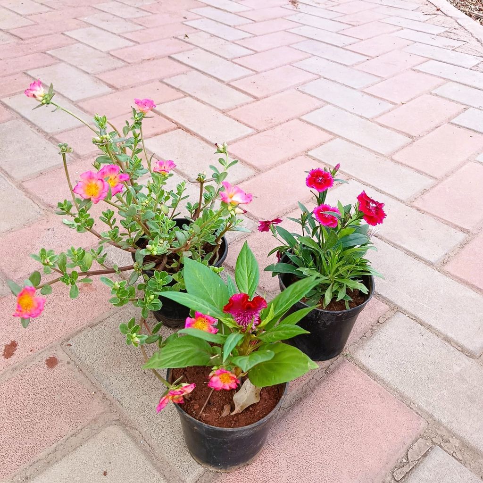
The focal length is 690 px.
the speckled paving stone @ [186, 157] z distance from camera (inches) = 45.0
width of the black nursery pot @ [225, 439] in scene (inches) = 4.5
